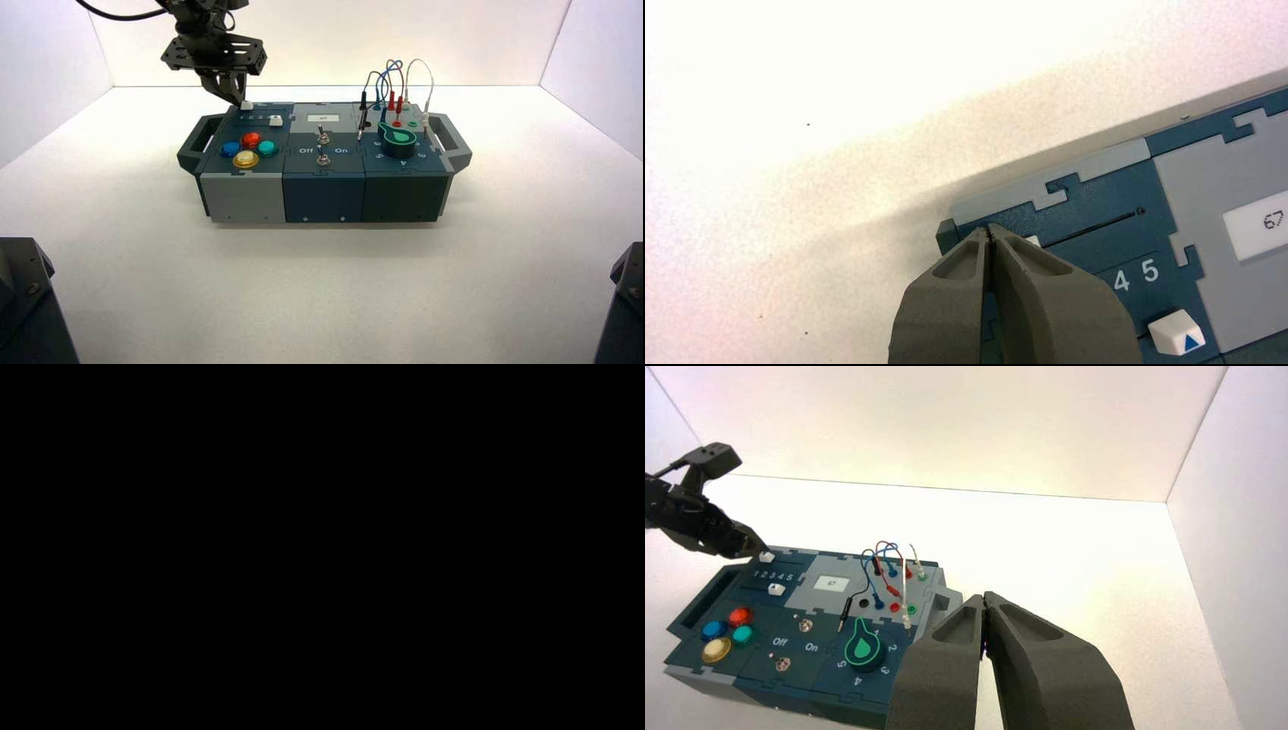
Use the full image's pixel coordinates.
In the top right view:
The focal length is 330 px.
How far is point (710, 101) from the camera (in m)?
0.230
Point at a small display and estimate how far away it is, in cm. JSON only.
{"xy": [1261, 227], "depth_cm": 15.8}
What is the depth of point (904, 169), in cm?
23.5
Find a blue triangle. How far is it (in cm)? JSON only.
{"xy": [1191, 344], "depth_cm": 13.9}
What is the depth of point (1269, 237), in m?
0.158
